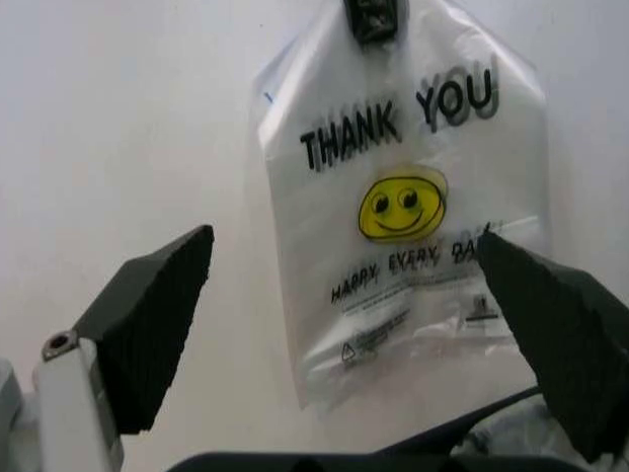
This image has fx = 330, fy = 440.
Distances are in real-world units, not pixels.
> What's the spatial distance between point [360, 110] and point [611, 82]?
14.7 inches
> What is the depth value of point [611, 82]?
18.2 inches
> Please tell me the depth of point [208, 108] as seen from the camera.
15.0 inches
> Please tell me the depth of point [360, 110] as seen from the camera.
15.2 inches
